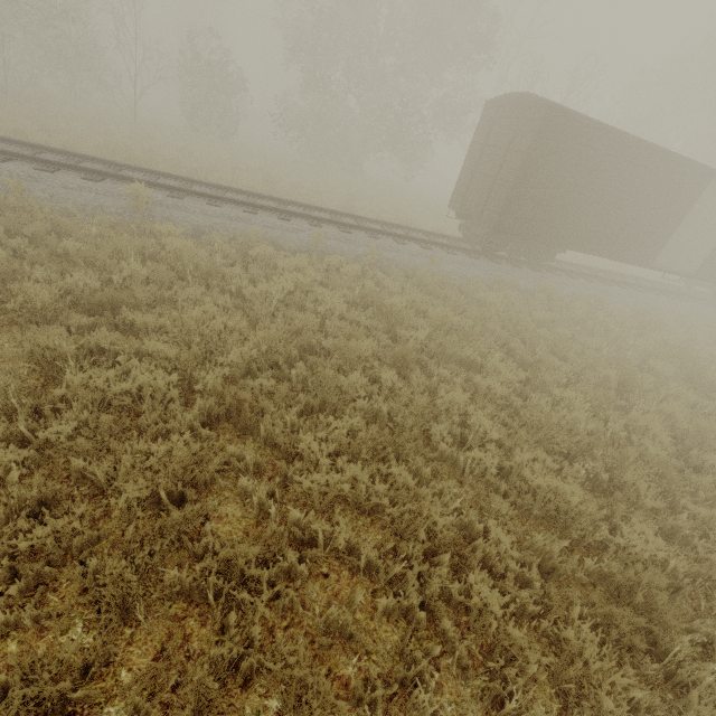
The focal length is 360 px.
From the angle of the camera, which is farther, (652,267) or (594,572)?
(652,267)

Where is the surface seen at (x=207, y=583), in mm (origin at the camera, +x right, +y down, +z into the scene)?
(-1183, 1772, 2814)

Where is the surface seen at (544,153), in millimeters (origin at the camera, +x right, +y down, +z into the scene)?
(5662, -6207, 10883)

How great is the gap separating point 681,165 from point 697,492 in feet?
40.6

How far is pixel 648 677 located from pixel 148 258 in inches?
378

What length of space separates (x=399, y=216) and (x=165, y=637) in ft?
61.4

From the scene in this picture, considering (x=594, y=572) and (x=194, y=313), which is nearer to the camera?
(x=594, y=572)

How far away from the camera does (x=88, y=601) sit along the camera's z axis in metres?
2.61

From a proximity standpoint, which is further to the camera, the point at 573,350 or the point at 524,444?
the point at 573,350

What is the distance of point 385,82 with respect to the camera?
22891mm

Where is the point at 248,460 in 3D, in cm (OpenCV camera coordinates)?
(-120, 112, 393)

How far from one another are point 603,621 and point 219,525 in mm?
3701

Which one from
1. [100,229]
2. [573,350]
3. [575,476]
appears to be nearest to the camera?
[575,476]

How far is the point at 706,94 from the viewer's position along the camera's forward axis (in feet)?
89.0

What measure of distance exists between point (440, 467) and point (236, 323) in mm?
3848

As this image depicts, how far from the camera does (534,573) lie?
12.0ft

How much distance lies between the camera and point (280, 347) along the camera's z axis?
5602mm

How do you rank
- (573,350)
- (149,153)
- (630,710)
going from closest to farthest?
(630,710) < (573,350) < (149,153)

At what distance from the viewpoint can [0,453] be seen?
3.13 m

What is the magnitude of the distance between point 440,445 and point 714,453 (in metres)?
5.20

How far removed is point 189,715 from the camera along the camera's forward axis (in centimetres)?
213

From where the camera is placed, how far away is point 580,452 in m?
5.55

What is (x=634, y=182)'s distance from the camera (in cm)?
1223
